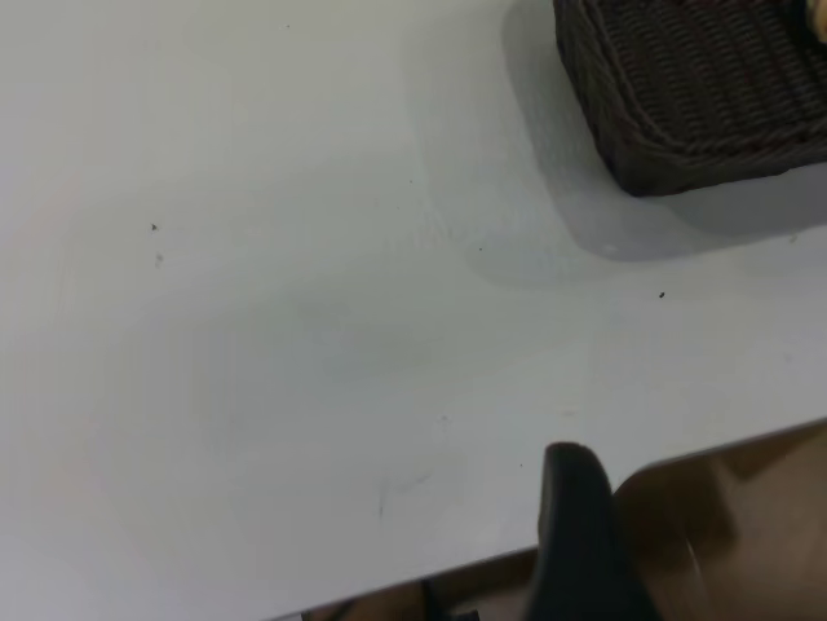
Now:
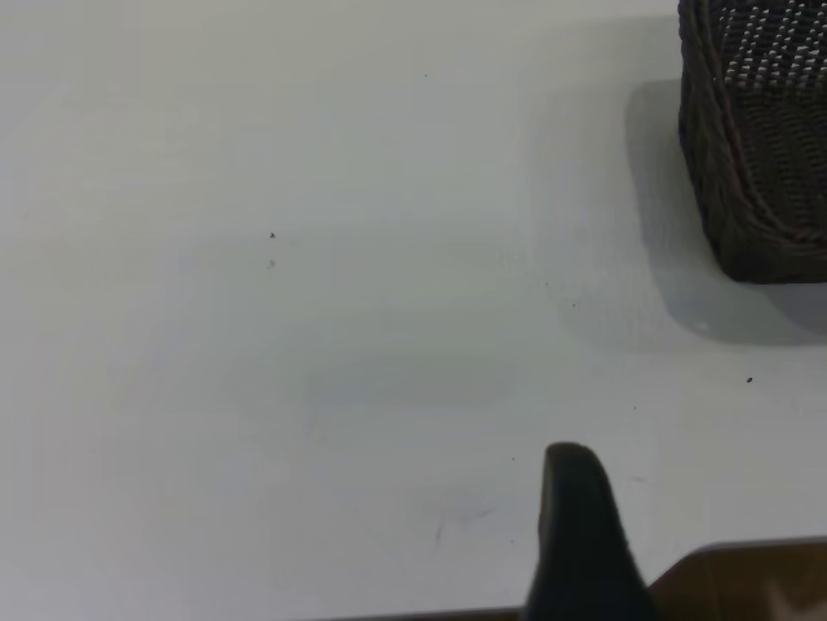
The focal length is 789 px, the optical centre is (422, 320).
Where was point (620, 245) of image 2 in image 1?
[517, 178]
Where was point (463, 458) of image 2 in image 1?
[393, 425]
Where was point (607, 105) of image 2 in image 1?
[483, 31]
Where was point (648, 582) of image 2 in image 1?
hidden
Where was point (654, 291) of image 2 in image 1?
[557, 221]
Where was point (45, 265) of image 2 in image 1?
out of view
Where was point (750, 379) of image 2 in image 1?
[661, 295]
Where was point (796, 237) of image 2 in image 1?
[686, 150]
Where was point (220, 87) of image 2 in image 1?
[67, 70]
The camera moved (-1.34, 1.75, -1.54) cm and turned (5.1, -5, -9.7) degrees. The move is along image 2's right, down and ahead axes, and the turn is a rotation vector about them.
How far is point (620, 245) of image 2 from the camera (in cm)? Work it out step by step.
Same point in image 1: (517, 178)
Lens distortion: small
Corrected for the turn = (517, 178) rotated by (-5.1, 5, 9.7) degrees = (603, 271)
Disparity in y = 271 - 245 = 26 px
Pixels from centre = 271 - 320 = -49 px
Depth = (focal length · move down - pixels from centre · move ahead) / disparity = (789 · 1.75 - (-49) · (-1.54)) / 26 = (1380.75 - 75.46) / 26 = 1305.29 / 26 = 50.2 cm
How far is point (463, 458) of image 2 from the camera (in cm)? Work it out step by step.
Same point in image 1: (393, 425)
Lens distortion: small
Corrected for the turn = (393, 425) rotated by (-5.1, 5, 9.7) degrees = (438, 497)
Disparity in y = 497 - 458 = 39 px
Pixels from centre = 497 - 320 = 177 px
Depth = (focal length · move down - pixels from centre · move ahead) / disparity = (789 · 1.75 - 177 · (-1.54)) / 39 = (1380.75 - (-272.58)) / 39 = 1653.33 / 39 = 42.4 cm
